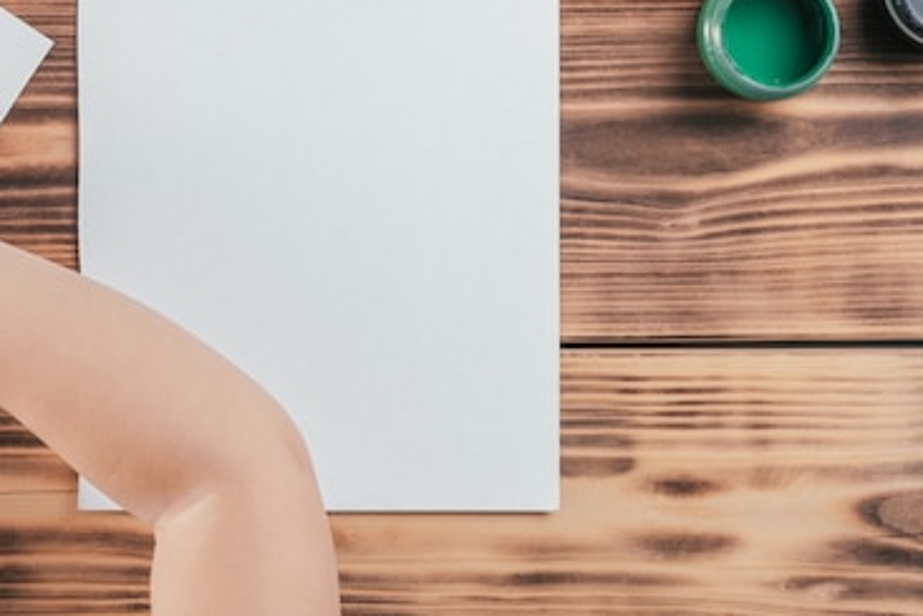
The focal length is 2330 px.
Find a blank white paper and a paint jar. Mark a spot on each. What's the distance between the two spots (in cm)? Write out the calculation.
Blank white paper: pixel (336, 137), depth: about 72.4 cm
Paint jar: pixel (767, 31), depth: about 71.5 cm
Difference across the image: about 13.6 cm
Depth difference = 72.4 - 71.5 = 0.9 cm
Distance = sqrt(difference across the image^2 + depth difference^2) = sqrt(13.6^2 + 0.9^2) = 13.6 cm
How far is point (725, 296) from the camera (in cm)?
72.1
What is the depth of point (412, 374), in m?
0.722
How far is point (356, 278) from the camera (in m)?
0.723
